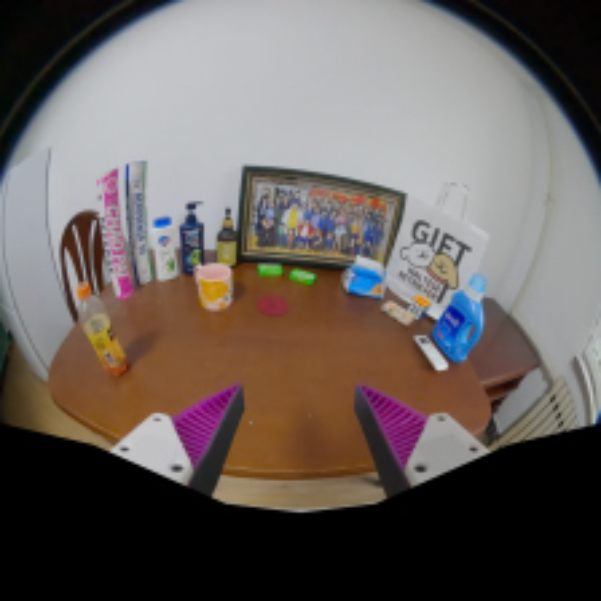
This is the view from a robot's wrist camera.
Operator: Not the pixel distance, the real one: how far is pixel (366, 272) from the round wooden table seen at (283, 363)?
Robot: About 42.4 centimetres
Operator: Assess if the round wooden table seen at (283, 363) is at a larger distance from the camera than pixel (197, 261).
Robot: No
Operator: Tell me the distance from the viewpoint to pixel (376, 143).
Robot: About 71.2 centimetres
